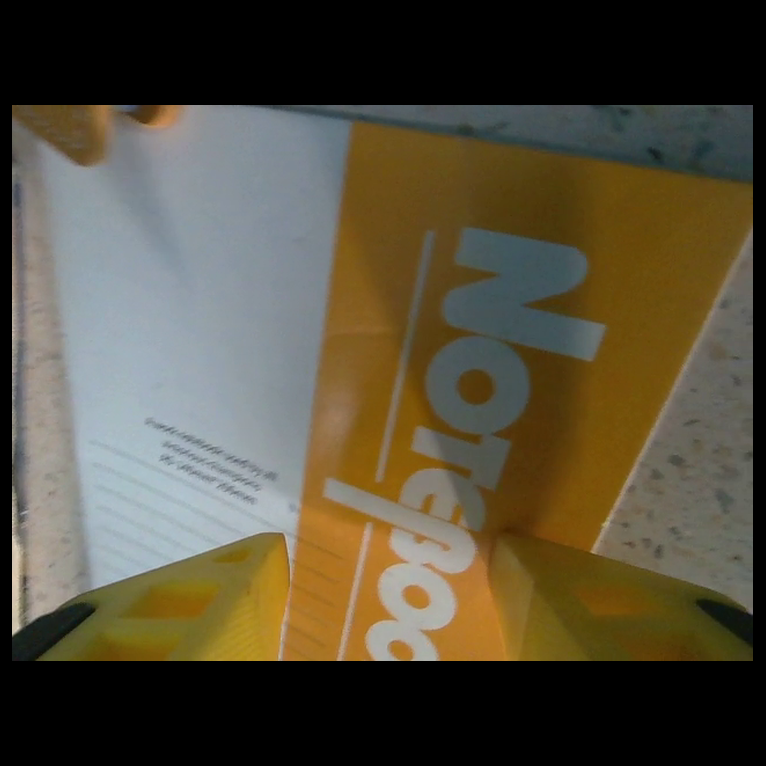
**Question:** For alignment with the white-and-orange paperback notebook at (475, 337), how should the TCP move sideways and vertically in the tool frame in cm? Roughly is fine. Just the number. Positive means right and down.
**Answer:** 1, -5

